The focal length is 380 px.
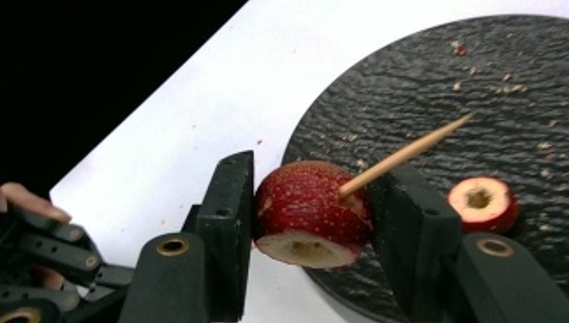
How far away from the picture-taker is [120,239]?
1.181 feet

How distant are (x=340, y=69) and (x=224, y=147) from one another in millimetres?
128

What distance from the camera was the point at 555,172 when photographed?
0.18 m

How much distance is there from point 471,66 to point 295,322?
0.19 m

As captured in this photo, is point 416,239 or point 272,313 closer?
point 416,239

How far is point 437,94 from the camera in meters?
0.25

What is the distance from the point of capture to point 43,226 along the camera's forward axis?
0.693ft

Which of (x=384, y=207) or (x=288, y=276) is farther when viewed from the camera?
(x=288, y=276)

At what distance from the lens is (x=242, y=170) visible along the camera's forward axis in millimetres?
91

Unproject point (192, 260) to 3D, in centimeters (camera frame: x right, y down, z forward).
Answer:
(-1.5, 1.6, 6.3)

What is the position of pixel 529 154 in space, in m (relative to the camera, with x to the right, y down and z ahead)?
(0.126, -0.004, 0.198)

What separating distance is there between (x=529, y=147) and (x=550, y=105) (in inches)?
1.11

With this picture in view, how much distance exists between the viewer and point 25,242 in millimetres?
210

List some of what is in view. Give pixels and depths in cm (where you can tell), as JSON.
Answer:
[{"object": "black plate", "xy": [524, 97], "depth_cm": 21.7}, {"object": "wooden skewer", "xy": [404, 156]}, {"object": "cored red fruit", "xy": [314, 212], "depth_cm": 8.9}]

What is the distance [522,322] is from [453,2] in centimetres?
32.5

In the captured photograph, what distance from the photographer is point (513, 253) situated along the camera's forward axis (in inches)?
2.53

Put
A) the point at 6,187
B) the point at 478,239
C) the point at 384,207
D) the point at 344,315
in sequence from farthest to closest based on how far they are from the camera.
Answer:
1. the point at 6,187
2. the point at 344,315
3. the point at 384,207
4. the point at 478,239

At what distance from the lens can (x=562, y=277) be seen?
0.502 ft
